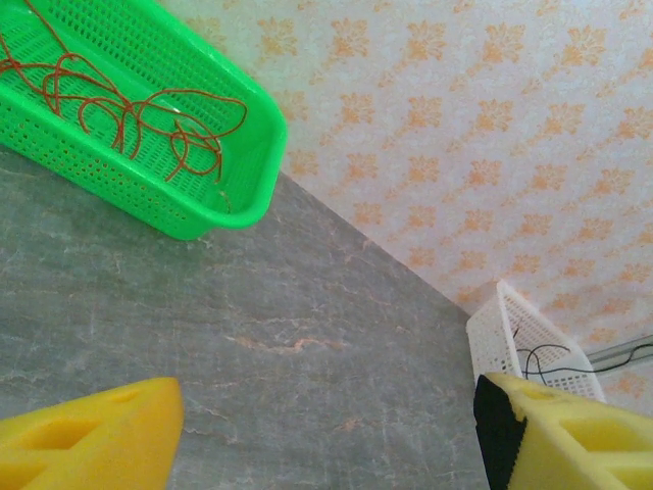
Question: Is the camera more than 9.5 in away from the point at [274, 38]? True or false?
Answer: true

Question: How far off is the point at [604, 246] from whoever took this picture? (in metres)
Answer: 0.683 m from the camera.

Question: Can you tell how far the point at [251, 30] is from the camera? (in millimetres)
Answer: Estimated at 518 mm.

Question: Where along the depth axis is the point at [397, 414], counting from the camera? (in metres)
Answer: Depth: 0.544 m.

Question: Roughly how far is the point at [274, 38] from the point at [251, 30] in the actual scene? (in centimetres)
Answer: ~3.2 cm

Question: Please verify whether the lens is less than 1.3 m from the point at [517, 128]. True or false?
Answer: true

